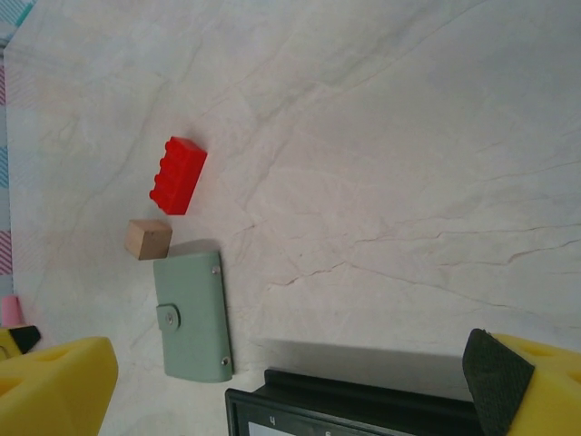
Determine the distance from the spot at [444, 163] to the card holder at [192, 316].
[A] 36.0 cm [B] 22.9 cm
B
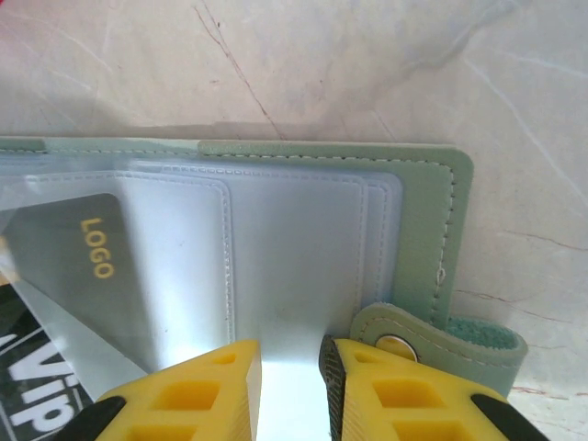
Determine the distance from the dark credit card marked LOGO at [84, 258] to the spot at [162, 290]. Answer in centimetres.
2.4 cm
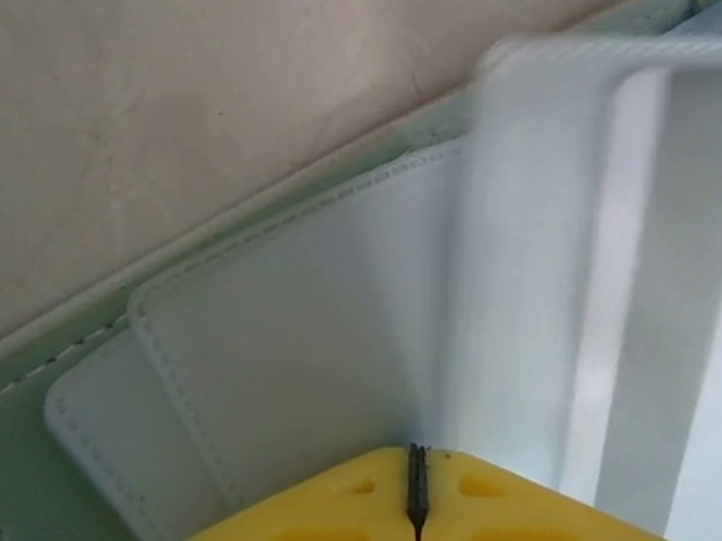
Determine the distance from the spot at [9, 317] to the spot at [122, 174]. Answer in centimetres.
1.7 cm
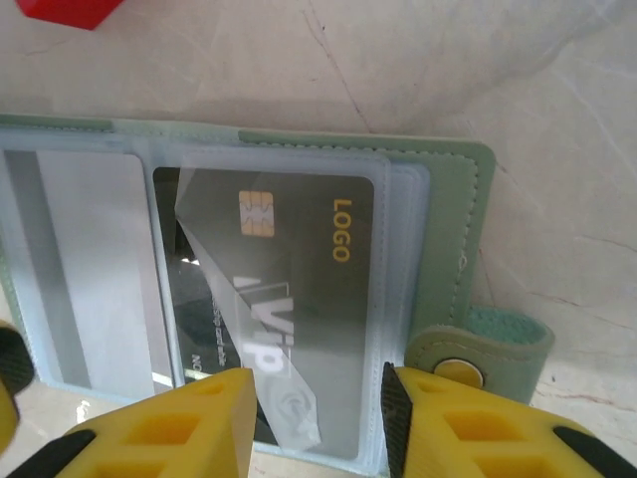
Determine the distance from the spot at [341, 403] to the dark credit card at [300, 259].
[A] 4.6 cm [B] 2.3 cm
A
